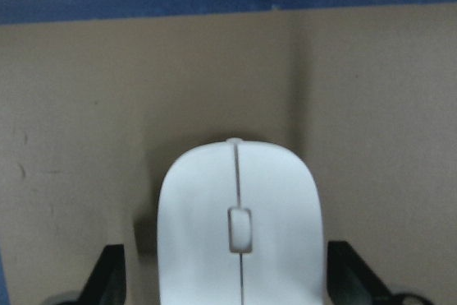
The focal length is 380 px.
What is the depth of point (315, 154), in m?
0.143
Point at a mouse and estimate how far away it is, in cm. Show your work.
Position in the image: (240, 240)
Edges: (157, 226), (322, 226)
Size in pixels = 322 - 157 = 165 px
Actual size ~ 5.7 cm
Depth = focal length * actual size / size in pixels = 380 * 5.7 / 165 = 13.1 cm
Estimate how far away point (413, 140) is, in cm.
14.1
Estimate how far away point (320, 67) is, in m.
0.135
